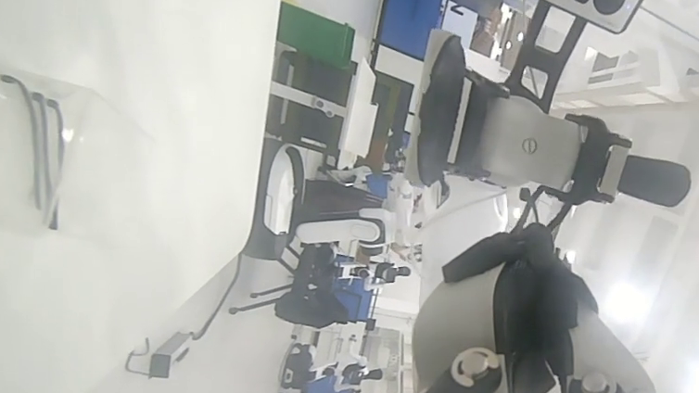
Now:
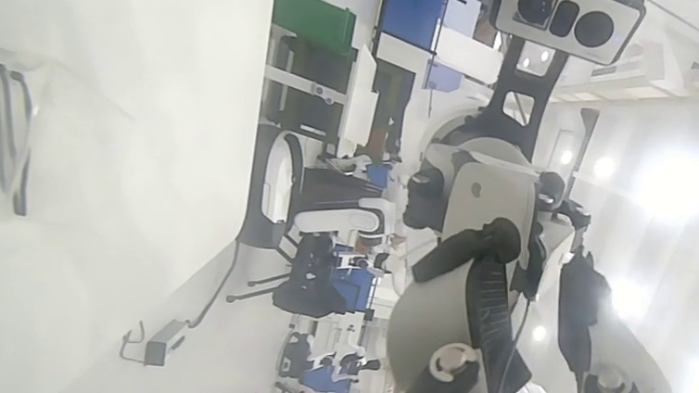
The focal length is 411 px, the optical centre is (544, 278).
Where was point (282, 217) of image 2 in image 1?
[284, 228]
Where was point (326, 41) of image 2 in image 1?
[326, 55]
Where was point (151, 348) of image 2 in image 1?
[156, 361]
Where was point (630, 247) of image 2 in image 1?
[630, 251]
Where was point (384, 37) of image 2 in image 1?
[382, 50]
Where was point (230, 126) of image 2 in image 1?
[238, 142]
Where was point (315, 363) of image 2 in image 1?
[317, 374]
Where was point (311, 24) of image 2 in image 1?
[311, 39]
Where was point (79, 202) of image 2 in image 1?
[103, 218]
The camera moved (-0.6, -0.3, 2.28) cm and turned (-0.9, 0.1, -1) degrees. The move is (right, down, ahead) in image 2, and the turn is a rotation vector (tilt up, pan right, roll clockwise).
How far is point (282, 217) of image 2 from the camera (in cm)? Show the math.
In image 1: (284, 228)
Lens distortion: small
With the camera's turn undone = (284, 228) rotated by (0.9, -0.1, 1) degrees = (283, 217)
Parallax in x = 283 - 282 = 1 px, too small to triangulate
Estimated depth ≈ 262.5 cm
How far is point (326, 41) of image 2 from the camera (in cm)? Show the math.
In image 1: (326, 55)
Lens distortion: small
With the camera's turn undone = (326, 55) rotated by (0.9, -0.1, 1) degrees = (327, 43)
Parallax in y = 43 - 41 = 2 px, too small to triangulate
Estimated depth ≈ 234.7 cm
